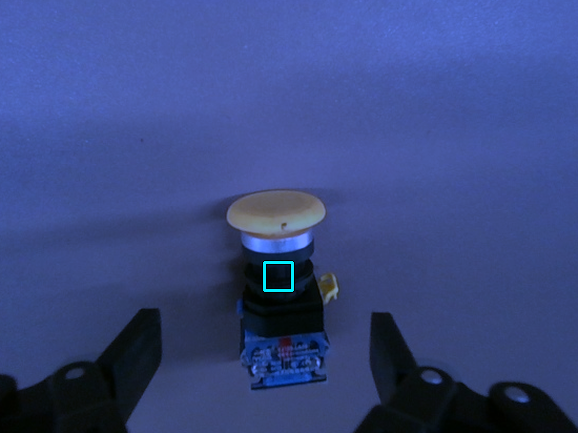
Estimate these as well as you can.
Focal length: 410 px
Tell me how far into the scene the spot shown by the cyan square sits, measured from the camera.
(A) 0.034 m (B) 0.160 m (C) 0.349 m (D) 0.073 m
(B) 0.160 m
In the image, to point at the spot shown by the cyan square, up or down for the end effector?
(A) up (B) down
(A) up
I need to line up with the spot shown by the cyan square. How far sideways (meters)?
Right 0.005 m
